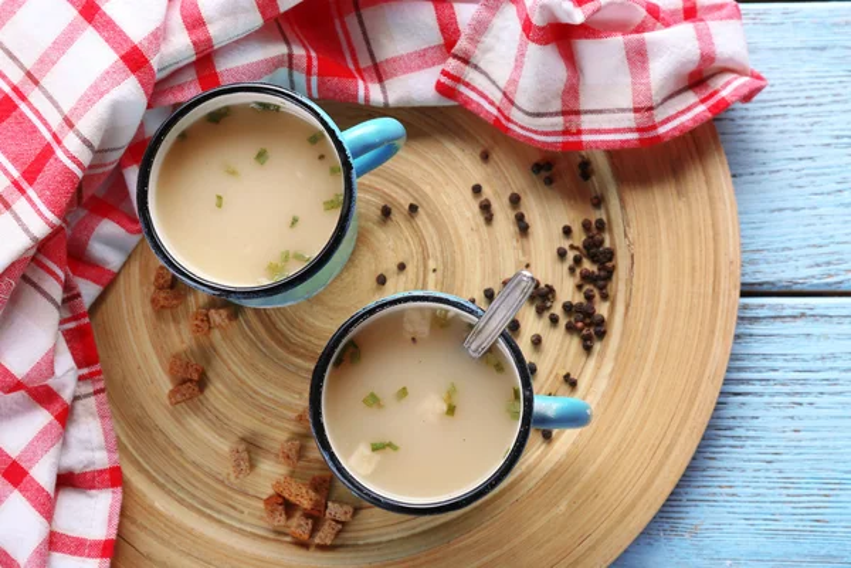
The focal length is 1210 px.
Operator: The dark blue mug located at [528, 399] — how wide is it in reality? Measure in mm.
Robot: ~84 mm
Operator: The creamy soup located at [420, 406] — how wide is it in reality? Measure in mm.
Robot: ~78 mm
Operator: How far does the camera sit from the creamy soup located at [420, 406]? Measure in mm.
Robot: ~481 mm
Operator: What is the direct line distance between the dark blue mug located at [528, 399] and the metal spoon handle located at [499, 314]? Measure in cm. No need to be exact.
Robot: ~3 cm
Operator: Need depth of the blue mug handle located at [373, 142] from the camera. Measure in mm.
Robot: ~488 mm
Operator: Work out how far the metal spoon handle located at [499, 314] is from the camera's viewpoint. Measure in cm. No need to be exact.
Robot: ~46 cm
